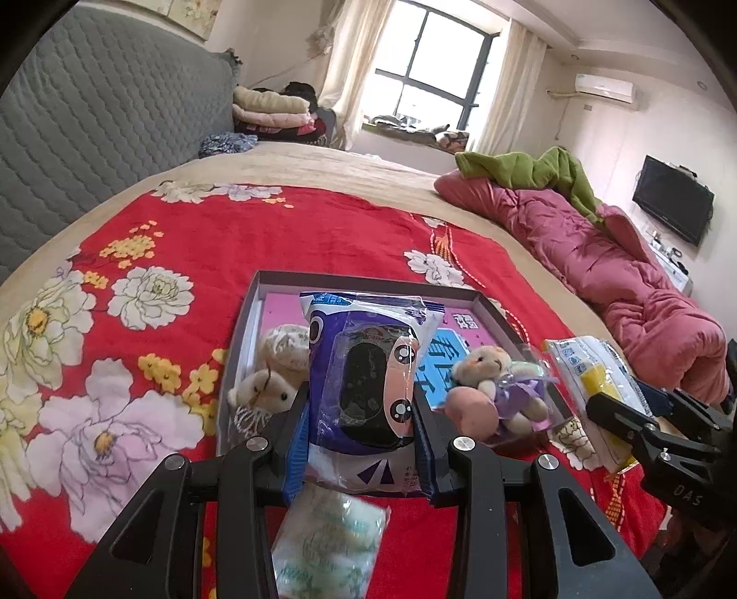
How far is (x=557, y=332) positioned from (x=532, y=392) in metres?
0.279

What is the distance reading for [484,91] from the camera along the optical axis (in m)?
2.440

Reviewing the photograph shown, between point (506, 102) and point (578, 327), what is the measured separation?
120.04 inches

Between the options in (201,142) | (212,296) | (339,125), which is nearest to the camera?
(212,296)

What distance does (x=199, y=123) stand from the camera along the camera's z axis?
0.850m

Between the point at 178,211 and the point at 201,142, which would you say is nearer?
the point at 178,211

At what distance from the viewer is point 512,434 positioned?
202 millimetres

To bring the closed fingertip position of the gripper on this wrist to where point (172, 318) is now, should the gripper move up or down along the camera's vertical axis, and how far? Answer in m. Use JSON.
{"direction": "up", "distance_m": 0.032}

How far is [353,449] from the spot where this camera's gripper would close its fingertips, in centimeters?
3.8

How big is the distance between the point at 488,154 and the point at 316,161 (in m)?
2.325

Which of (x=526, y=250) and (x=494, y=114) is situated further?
(x=494, y=114)

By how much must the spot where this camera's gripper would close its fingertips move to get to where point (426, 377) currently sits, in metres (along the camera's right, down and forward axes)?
(0.061, 0.024, 0.136)

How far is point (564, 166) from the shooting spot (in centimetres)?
83.4

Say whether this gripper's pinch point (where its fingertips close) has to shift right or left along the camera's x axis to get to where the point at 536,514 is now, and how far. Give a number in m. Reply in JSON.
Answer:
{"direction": "right", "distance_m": 0.045}

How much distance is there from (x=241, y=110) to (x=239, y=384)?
1814 millimetres

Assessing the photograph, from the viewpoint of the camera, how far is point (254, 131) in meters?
1.390

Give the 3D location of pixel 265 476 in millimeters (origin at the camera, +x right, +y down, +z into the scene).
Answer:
(-27, 45, 67)

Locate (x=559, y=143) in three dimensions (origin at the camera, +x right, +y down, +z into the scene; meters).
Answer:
(2.315, -2.039, 2.285)

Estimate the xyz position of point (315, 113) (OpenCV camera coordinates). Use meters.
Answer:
(-0.408, -1.728, 1.958)

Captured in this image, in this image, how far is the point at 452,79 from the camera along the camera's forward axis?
8.287 feet

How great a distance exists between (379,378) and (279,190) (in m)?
0.569

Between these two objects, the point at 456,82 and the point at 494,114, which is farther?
the point at 456,82

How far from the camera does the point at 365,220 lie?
543 millimetres

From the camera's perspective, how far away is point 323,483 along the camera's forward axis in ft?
0.308

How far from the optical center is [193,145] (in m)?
0.857

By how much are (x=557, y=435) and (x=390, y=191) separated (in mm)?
859

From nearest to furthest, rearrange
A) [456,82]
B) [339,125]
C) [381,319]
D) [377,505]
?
[381,319] → [377,505] → [339,125] → [456,82]
